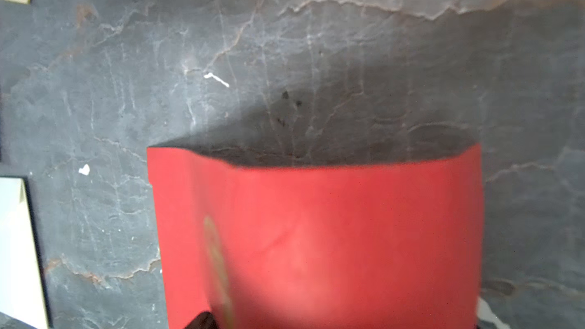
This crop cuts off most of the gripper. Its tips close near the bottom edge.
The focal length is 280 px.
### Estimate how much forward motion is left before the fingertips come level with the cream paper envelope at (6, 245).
10.6 cm.

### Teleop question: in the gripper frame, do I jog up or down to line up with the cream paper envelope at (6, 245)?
Down.

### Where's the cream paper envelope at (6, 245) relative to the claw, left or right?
Left.

